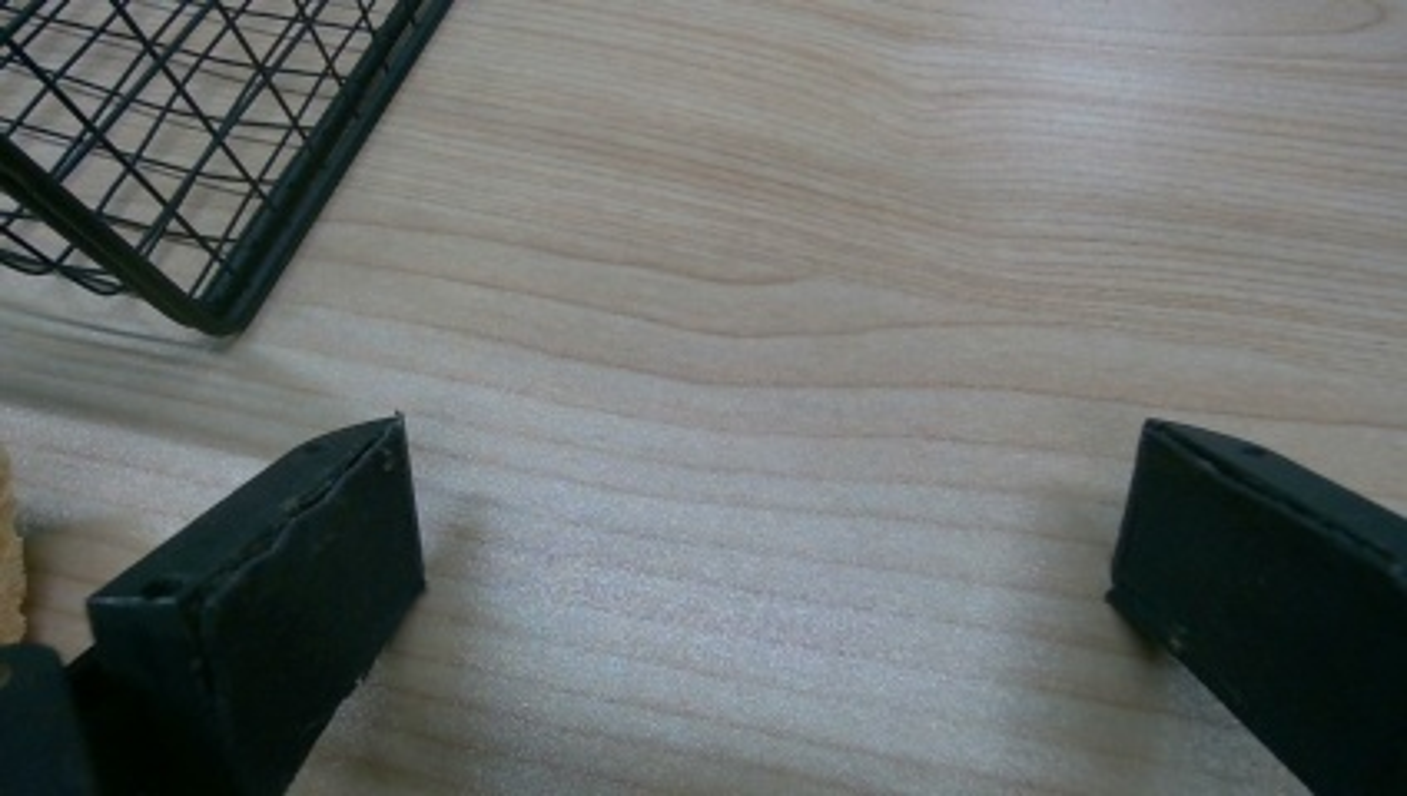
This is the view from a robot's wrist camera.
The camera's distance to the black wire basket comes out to 129 mm.
